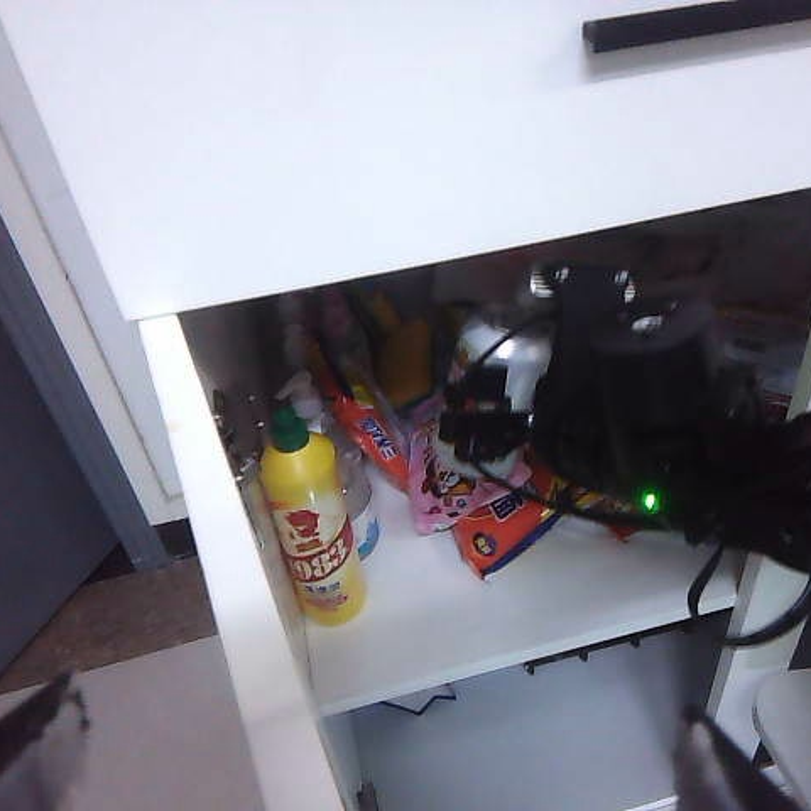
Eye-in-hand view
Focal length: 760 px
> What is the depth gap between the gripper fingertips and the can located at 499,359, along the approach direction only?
Roughly 35.8 centimeters
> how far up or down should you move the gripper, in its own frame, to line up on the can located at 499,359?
12.1 centimeters down
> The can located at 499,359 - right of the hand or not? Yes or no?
Yes
